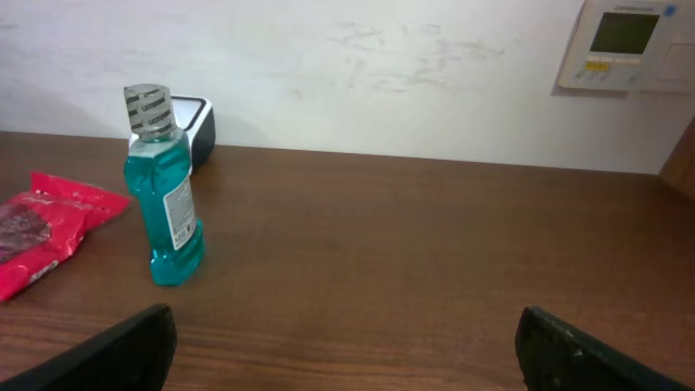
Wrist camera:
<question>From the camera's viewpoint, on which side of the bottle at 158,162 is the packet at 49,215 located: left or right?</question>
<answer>left</answer>
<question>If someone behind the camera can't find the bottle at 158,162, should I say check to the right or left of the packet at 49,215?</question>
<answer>right</answer>
